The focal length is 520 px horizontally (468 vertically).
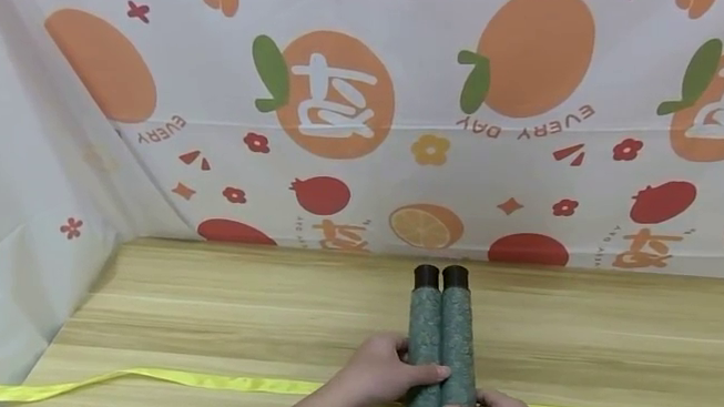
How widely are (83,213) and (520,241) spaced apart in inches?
21.70

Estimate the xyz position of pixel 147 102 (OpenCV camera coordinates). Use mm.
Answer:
(-229, -117, 594)

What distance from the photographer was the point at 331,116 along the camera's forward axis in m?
0.580

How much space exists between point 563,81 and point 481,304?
30.8 cm

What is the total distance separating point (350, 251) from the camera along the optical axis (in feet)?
2.477

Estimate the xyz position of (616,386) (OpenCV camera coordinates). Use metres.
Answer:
(0.293, 0.231, 0.565)

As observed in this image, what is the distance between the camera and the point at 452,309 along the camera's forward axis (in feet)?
1.861

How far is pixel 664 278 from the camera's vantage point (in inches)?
28.38

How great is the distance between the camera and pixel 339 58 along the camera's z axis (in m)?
0.536

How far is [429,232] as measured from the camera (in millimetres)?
705

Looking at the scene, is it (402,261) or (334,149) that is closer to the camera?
(334,149)

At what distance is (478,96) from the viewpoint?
0.549 meters

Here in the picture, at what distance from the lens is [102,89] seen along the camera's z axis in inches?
23.27

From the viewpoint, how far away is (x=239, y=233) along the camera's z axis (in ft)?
2.479

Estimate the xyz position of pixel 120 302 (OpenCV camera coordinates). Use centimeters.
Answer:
(-30.4, 13.9, 65.7)

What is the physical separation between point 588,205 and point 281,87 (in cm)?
39.8

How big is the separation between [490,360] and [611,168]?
0.285 meters

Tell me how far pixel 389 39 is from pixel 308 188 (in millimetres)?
228

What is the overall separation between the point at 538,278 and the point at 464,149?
25.2 cm
